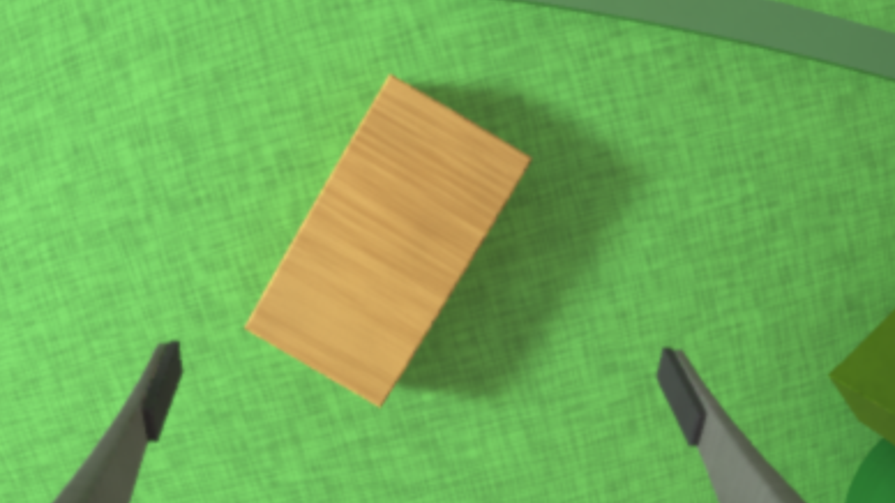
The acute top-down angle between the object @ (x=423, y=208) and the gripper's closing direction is 61 deg.
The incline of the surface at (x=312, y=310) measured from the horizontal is 0 deg.
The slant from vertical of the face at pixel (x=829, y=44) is 89 deg.
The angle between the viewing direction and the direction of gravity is 7 deg.
